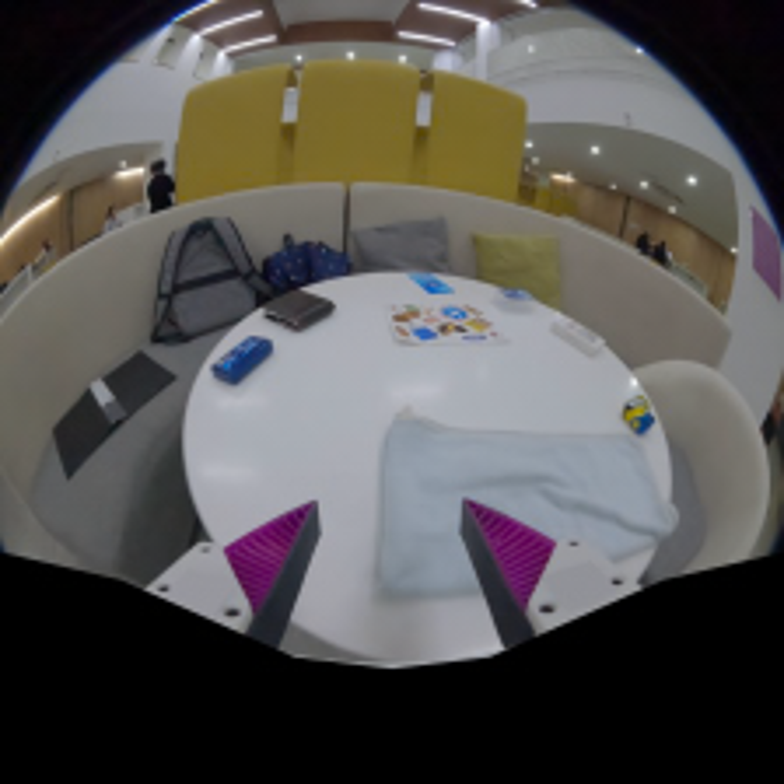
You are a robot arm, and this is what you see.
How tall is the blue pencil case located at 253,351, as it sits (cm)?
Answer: 2.4 centimeters.
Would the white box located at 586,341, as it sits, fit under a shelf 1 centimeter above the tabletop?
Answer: Nope.
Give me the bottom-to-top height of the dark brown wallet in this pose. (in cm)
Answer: 2.7 centimeters.
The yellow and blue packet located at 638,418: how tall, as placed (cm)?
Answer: 2.8 centimeters.
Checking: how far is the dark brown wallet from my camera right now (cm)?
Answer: 53.0 centimeters.
